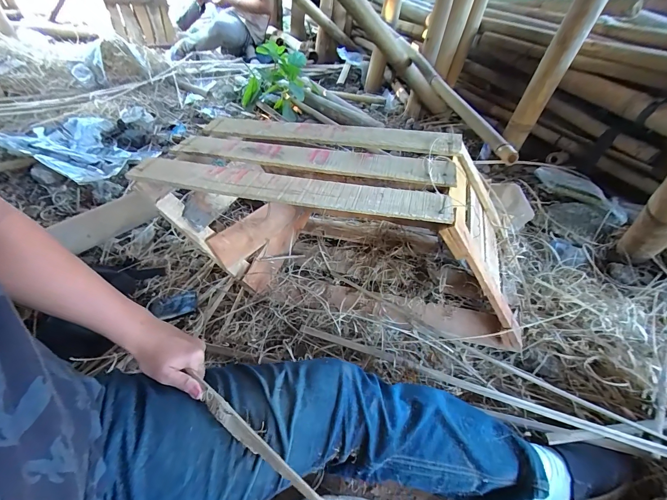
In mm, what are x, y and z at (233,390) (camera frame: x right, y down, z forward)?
(-134, 188, 415)

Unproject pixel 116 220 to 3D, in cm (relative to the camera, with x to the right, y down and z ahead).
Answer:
(-65.3, -8.8, 93.3)

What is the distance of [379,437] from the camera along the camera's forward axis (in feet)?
1.396

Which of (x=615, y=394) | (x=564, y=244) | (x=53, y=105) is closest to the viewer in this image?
(x=615, y=394)

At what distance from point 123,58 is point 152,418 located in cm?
199.0

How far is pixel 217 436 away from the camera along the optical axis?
37.9cm

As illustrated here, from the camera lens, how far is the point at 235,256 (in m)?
0.707

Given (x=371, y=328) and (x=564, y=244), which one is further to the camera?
(x=564, y=244)

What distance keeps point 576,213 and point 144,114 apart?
5.717 ft

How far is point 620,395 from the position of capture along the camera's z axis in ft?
1.946

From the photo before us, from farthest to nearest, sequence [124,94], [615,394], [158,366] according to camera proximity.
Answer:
1. [124,94]
2. [615,394]
3. [158,366]

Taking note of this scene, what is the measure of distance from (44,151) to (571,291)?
170.6 centimetres

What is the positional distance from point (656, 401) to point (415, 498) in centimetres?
44.9

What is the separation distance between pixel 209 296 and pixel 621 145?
1.419 metres

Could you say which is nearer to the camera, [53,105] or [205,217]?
[205,217]

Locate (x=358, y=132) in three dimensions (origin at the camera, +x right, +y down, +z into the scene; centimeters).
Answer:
(5.7, -26.8, 70.9)

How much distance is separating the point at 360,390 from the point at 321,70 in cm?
196.7

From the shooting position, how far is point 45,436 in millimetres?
245

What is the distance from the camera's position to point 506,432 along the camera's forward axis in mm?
517

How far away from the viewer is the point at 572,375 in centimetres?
64.9

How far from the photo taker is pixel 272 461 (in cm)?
35.1

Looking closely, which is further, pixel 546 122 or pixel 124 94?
pixel 124 94

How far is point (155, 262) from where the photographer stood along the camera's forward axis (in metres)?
0.836
